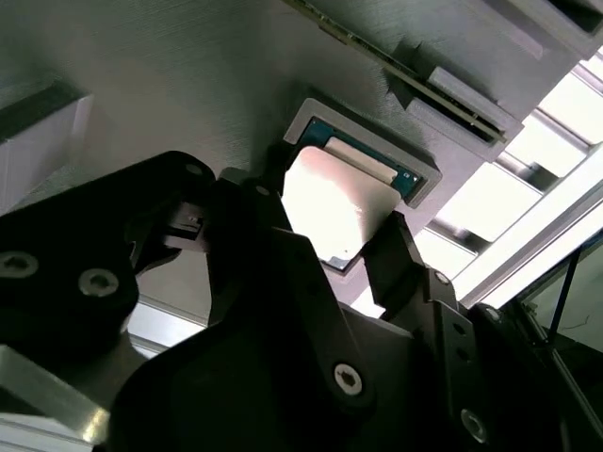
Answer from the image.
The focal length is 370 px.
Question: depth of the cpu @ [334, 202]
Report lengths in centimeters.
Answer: 14.1 centimeters.

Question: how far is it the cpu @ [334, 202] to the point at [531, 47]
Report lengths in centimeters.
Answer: 8.2 centimeters.

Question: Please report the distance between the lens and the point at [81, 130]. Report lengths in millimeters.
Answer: 140 millimeters.

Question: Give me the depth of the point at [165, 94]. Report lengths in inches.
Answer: 5.2 inches.

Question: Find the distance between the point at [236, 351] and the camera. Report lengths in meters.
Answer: 0.069 meters.

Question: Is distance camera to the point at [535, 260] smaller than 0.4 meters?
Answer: Yes.

